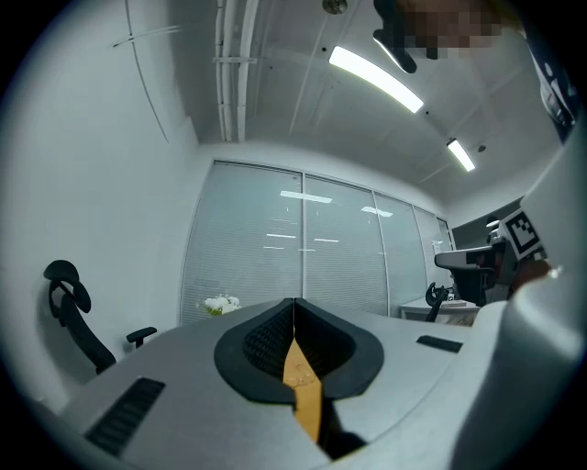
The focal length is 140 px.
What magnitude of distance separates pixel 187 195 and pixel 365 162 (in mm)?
2621

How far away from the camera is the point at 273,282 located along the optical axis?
1.194m

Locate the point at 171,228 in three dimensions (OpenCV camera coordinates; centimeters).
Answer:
(-113.4, -4.9, 106.1)

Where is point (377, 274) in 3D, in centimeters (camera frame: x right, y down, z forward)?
(101.8, 49.0, 147.9)

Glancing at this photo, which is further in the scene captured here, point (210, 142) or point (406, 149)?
point (406, 149)

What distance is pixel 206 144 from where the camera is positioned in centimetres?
142.2

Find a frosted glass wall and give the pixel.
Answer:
(302, 248)

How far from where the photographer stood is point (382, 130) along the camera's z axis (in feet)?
6.566

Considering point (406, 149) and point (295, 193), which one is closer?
point (295, 193)

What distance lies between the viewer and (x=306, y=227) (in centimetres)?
143.3

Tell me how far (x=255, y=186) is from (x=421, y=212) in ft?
10.106

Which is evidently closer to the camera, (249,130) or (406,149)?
(249,130)

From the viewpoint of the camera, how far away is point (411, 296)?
152.5 centimetres

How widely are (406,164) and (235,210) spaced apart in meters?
3.933

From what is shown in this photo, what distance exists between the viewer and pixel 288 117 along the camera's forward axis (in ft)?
6.423

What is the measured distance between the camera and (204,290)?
102.6 centimetres

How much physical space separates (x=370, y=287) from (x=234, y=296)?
142.3cm

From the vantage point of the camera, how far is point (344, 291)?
1318 millimetres
